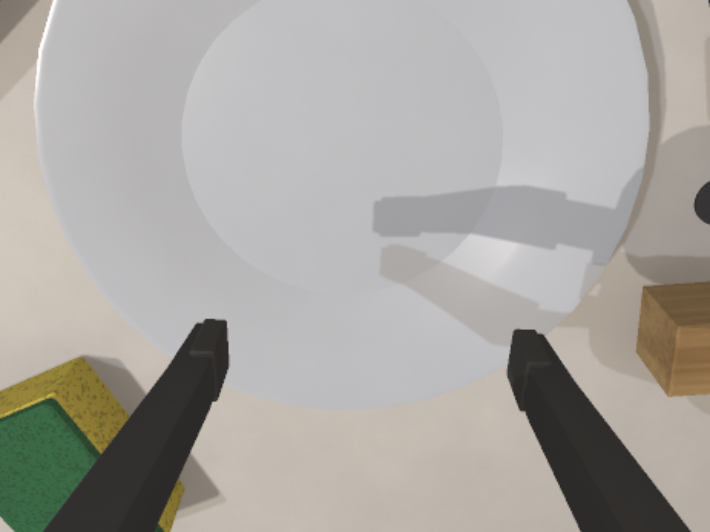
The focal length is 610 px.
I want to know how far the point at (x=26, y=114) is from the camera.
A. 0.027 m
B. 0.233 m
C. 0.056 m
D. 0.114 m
B
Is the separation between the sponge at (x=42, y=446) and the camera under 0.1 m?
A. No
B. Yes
A
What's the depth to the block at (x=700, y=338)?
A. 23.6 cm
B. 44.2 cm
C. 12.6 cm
A
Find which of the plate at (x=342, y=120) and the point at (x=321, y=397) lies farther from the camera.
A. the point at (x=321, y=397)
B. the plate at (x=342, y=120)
A
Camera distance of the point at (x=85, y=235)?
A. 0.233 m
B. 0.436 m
A
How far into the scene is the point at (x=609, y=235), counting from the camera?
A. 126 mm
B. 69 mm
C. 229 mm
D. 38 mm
C
